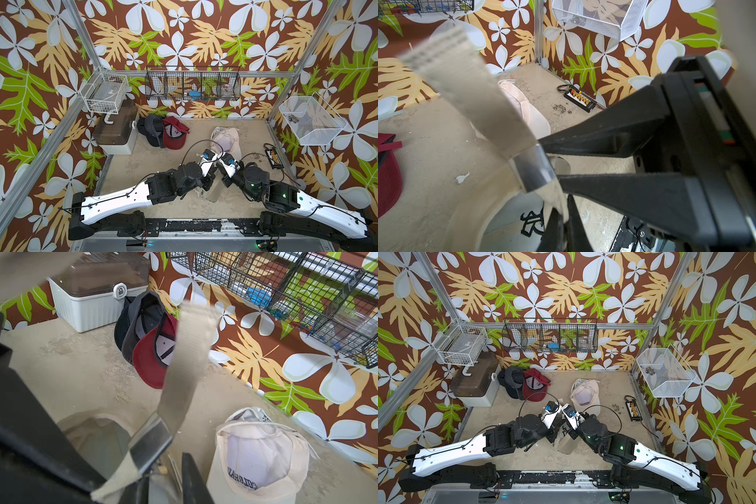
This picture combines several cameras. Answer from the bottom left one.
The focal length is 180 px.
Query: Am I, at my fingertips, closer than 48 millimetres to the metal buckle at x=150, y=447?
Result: yes
